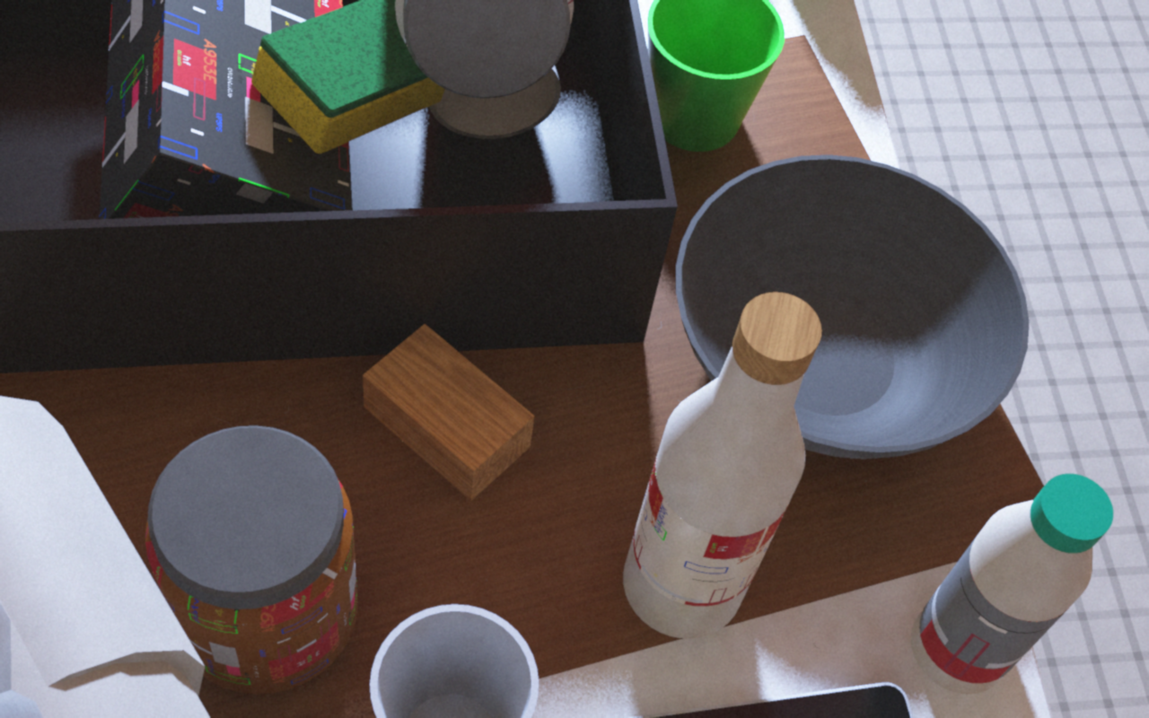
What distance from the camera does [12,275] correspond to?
27.84 inches

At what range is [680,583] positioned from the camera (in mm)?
684

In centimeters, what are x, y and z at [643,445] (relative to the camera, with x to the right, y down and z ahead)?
(3.6, 4.5, 78.9)

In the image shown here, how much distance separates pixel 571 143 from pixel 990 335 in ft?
0.866

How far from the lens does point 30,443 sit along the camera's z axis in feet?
1.763

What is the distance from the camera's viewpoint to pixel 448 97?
0.876 metres

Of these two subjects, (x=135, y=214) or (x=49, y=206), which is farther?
(x=49, y=206)

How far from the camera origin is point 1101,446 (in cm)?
154.8

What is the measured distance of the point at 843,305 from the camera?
843 millimetres

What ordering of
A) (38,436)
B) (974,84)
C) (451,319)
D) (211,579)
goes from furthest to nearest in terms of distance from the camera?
(974,84) > (451,319) > (211,579) > (38,436)

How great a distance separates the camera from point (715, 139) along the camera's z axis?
2.913 feet

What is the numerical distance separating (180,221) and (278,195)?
69 mm

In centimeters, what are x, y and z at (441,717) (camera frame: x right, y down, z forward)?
(-6.1, 16.5, 69.8)

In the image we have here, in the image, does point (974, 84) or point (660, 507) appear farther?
point (974, 84)

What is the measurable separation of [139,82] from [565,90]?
0.259m

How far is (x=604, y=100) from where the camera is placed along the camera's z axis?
2.894 ft

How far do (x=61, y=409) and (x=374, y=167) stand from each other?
22.1cm
